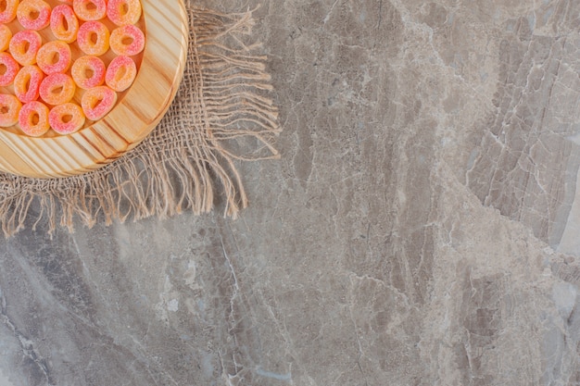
depth of the sugar-coated candy @ (64, 23)	76 cm
distance camera to the point at (64, 208)	81 cm
the point at (483, 164) z distance from camera	80 cm
the point at (483, 164) to the sugar-coated candy @ (64, 23) straight line	42 cm
the point at (268, 39) camera depth	80 cm
